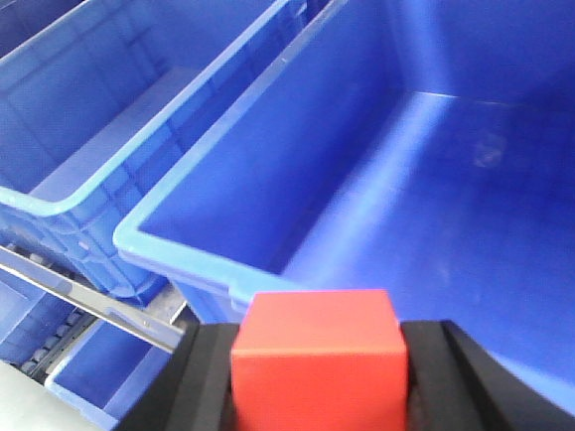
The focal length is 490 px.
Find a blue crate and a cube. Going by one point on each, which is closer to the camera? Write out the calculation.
Blue crate: pixel (188, 261), depth ~ 32.2 cm
Cube: pixel (318, 338), depth ~ 9.8 cm
Depths: 9.8 < 32.2
Closer: cube
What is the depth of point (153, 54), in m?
0.79
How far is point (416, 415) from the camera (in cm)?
9.0
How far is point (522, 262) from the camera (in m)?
0.46
